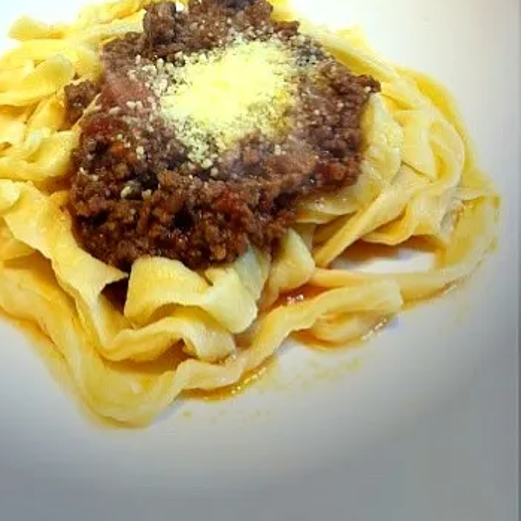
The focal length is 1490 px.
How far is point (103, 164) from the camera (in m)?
0.44
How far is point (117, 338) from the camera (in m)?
0.43
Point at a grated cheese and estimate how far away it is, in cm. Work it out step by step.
Position in the image: (227, 94)
Opposite edges: (167, 120), (296, 64)
Size in the image = sqrt((296 - 167)**2 + (120 - 64)**2) = 141 px
Physical size ~ 4.0 cm
Depth = focal length * physical size / size in the image = 1490 * 4.0 / 141 = 42.3 cm
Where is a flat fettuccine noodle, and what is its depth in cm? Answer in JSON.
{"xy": [175, 306], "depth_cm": 43.5}
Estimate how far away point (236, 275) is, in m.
0.44
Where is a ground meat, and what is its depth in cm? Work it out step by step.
Position in the image: (229, 184)
Opposite edges: (76, 232), (327, 55)
Size in the image = sqrt((327 - 76)**2 + (232 - 55)**2) = 307 px
Physical size ~ 8.9 cm
Depth = focal length * physical size / size in the image = 1490 * 8.9 / 307 = 43.2 cm
